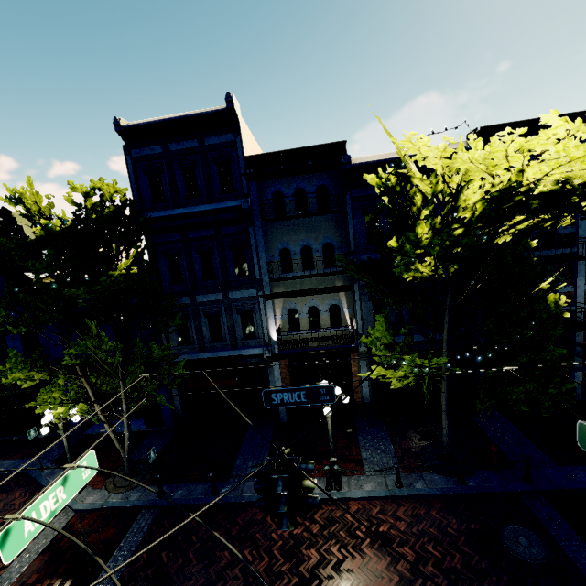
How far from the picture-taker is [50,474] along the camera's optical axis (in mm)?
12398

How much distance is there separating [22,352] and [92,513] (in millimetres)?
9475

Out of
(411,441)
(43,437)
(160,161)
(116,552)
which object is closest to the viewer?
(116,552)

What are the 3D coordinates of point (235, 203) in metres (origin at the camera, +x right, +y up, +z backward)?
(-2.48, 3.87, -12.70)

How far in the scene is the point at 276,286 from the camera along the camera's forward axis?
13594 mm

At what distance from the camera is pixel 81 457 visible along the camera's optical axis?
527cm

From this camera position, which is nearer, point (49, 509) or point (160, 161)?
point (49, 509)

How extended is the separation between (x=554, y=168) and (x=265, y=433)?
13279mm

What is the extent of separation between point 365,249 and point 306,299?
3.48 meters

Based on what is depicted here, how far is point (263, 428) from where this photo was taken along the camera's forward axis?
13.8m

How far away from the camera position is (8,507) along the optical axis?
36.3ft

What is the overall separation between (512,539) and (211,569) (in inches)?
319

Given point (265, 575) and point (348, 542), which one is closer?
point (265, 575)

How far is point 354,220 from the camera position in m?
12.7

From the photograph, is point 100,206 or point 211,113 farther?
point 211,113

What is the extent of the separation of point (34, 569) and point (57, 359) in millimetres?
8534

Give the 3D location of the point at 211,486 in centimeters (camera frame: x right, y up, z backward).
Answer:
(-298, -705, -1067)

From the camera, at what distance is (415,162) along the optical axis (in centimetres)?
1156

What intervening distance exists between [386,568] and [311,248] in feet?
35.7

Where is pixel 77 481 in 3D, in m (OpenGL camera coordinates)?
(-3.80, -3.32, -5.16)

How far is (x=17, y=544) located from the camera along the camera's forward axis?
4129 mm

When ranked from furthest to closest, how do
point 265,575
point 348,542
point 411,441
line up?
point 411,441, point 348,542, point 265,575

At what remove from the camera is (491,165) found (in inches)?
218
